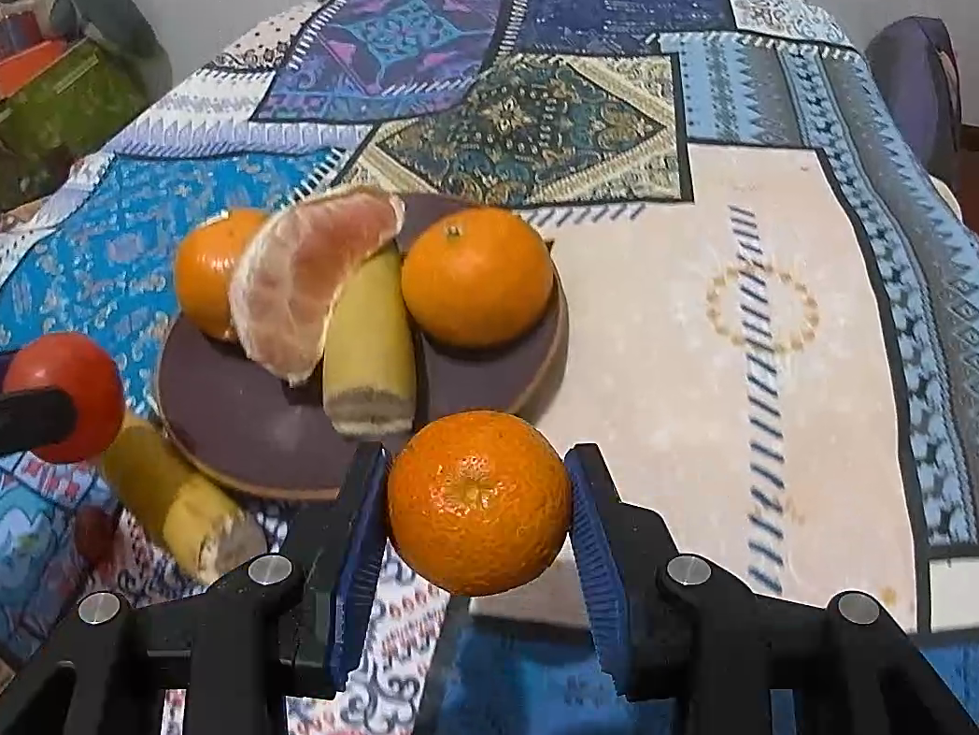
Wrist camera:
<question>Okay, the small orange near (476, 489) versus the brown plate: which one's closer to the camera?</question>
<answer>small orange</answer>
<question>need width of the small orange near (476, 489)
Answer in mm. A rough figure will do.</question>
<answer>34</answer>
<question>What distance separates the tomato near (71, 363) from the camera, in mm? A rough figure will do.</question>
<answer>156</answer>
